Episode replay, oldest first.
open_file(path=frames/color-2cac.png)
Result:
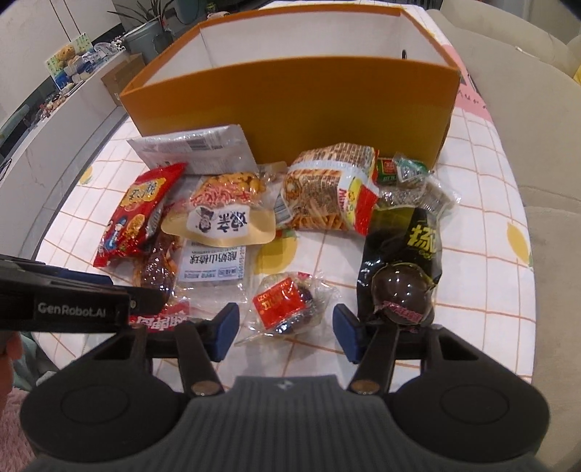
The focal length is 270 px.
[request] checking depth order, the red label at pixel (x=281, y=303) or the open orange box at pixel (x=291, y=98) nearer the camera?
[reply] the red label
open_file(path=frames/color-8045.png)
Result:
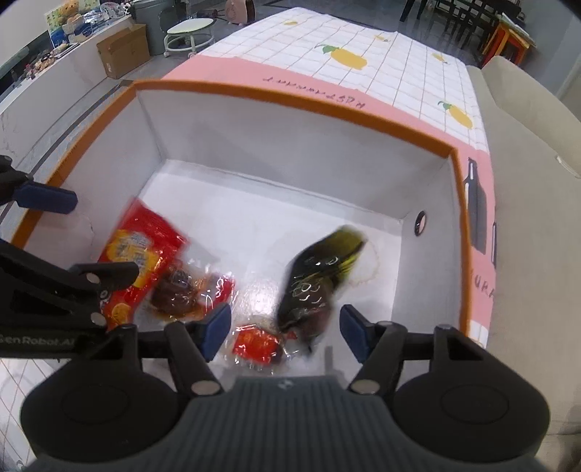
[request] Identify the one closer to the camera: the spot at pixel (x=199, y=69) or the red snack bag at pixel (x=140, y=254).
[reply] the red snack bag at pixel (x=140, y=254)
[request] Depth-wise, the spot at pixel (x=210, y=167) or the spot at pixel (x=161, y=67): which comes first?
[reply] the spot at pixel (x=210, y=167)
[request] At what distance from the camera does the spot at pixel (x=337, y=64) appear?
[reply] approx. 41.6 centimetres
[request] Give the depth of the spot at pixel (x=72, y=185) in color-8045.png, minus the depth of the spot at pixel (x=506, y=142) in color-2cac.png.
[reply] -9.0 centimetres
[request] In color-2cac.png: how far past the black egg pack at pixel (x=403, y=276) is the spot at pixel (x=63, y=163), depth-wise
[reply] approx. 90.9 centimetres
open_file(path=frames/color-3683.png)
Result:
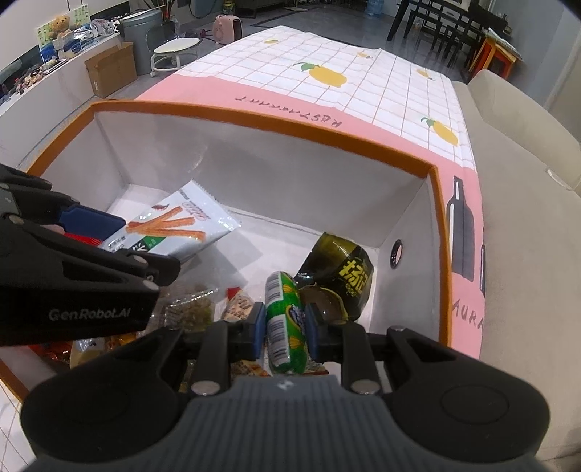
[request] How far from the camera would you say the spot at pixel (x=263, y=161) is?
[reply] approx. 19.4 centimetres
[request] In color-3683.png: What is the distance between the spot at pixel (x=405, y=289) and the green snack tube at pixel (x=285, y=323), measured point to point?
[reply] approx. 8.8 centimetres
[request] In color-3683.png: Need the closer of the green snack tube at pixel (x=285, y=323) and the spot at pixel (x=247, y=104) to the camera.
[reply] the green snack tube at pixel (x=285, y=323)
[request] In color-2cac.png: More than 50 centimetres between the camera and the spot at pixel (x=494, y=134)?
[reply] no
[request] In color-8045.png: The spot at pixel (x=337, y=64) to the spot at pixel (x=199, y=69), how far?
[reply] approx. 25.0 centimetres
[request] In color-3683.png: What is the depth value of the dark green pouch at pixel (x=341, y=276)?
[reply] approx. 17.8 centimetres
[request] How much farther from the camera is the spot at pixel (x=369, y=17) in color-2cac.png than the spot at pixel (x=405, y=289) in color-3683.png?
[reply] 8.4 centimetres
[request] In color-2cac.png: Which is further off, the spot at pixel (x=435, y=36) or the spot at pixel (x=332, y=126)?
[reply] the spot at pixel (x=435, y=36)
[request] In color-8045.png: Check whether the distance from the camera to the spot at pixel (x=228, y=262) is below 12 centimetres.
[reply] no
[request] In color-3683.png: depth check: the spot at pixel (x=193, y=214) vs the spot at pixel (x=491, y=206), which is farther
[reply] the spot at pixel (x=491, y=206)
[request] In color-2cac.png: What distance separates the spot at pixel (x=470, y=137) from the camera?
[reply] approx. 24.6 centimetres
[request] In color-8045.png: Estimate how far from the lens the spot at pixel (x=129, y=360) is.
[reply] approx. 6.1 centimetres
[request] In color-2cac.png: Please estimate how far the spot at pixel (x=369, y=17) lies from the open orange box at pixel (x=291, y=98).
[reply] approx. 22.1 centimetres
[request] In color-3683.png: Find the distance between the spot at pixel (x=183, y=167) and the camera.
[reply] approx. 22.0 centimetres
